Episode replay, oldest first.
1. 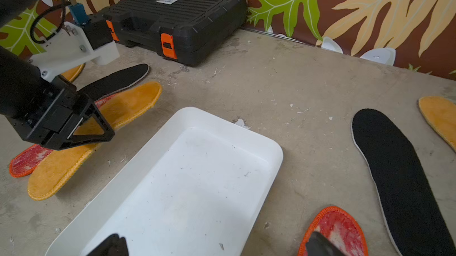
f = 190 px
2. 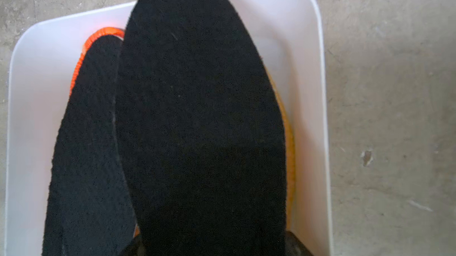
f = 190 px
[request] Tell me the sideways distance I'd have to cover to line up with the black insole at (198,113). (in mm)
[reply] Left: 7 mm.
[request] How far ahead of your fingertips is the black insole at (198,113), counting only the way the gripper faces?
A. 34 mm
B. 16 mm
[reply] B
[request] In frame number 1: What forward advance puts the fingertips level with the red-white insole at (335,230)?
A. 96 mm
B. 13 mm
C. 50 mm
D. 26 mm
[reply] A
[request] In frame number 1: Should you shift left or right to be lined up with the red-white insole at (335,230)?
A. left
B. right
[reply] B
